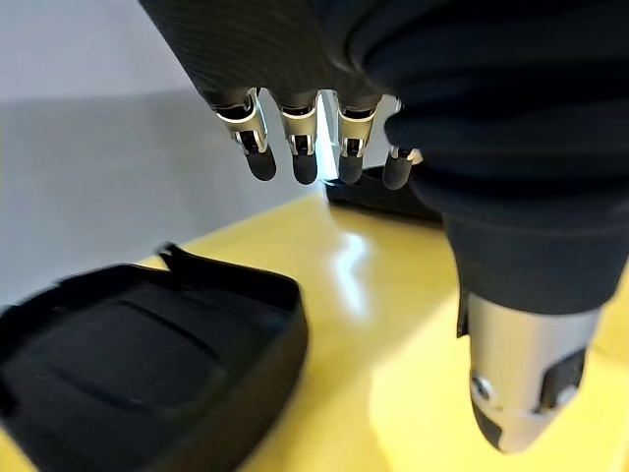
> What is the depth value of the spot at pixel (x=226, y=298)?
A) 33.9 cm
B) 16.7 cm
A
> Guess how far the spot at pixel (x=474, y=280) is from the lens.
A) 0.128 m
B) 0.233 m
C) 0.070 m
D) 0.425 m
C
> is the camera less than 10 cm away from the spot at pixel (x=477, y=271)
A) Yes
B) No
A
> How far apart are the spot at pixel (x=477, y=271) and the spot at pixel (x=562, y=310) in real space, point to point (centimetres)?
1.7 cm
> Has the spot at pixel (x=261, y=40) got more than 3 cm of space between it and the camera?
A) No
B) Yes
B
